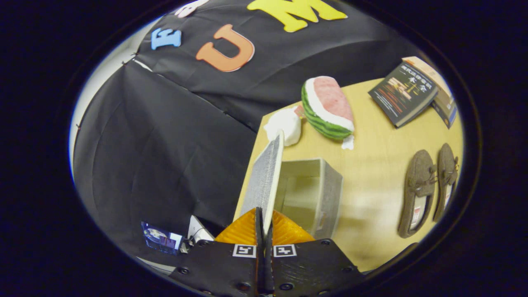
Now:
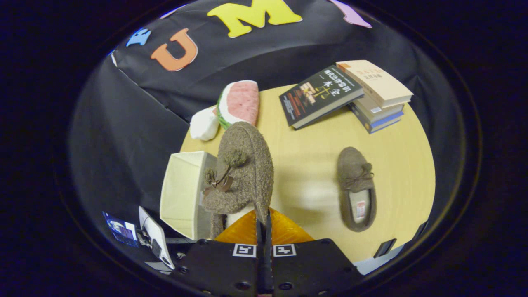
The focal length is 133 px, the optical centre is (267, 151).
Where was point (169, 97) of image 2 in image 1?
[227, 101]
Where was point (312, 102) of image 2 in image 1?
[409, 98]
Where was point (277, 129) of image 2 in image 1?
[377, 128]
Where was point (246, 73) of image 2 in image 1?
[315, 70]
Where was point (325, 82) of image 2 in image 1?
[409, 78]
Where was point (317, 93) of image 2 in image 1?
[409, 89]
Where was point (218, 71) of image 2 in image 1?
[285, 68]
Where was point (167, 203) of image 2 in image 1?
hidden
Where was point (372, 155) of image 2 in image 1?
out of view
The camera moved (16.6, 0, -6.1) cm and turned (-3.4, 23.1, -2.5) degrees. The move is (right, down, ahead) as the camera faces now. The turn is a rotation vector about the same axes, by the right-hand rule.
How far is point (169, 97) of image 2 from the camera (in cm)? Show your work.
Match in image 1: (227, 101)
Lens distortion: too large to triangulate
Depth ≈ 70.7 cm
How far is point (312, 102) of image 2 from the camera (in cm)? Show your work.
Match in image 1: (409, 98)
Lens distortion: too large to triangulate
Depth ≈ 35.8 cm
